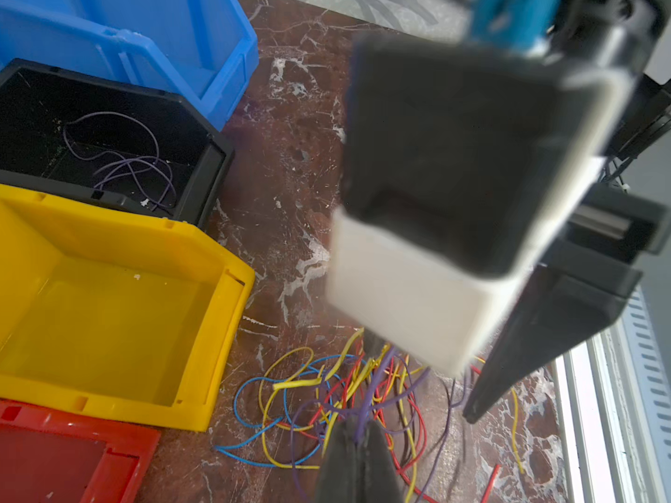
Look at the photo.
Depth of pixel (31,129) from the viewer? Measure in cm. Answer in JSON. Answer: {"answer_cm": 31.2}
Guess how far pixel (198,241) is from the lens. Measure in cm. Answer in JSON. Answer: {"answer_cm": 24.1}
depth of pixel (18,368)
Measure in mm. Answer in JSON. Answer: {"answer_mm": 251}
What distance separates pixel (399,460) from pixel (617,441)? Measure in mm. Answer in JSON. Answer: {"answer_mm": 212}
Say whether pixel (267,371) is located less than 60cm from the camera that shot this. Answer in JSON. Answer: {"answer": true}
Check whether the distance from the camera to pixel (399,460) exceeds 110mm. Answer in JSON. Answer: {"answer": true}
